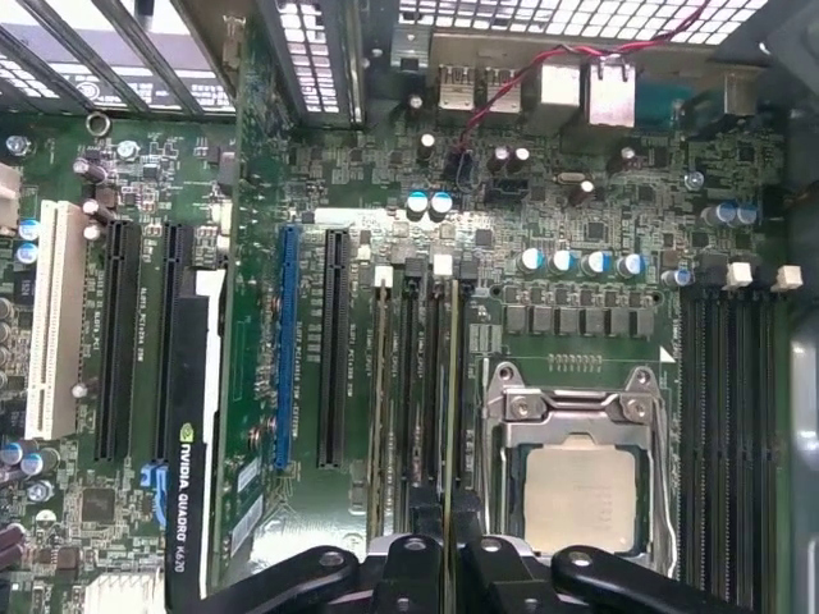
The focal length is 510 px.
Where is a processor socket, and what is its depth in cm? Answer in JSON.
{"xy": [582, 494], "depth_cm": 19.2}
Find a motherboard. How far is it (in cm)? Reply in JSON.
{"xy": [385, 165], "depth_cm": 20.3}
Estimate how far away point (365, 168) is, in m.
0.202
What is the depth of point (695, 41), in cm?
17.0
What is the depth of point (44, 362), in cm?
17.8
